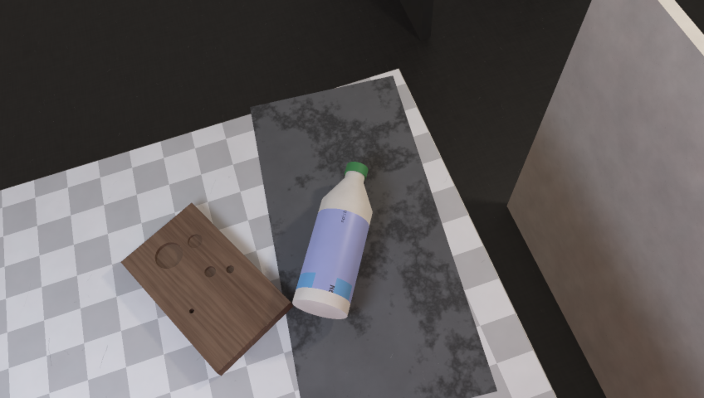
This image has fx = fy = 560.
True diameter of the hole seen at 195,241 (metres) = 0.02 meters
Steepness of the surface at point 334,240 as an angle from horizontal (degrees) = 3°
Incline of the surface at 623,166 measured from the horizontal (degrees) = 90°
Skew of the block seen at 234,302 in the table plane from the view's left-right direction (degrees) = 45°
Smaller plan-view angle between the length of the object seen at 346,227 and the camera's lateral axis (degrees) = 77°
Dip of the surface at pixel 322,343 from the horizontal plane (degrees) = 0°
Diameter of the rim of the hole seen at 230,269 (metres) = 0.01 meters
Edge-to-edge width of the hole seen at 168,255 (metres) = 0.04 meters
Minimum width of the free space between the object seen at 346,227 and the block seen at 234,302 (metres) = 0.01 meters
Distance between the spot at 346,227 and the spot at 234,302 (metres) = 0.17 meters
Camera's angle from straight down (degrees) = 27°
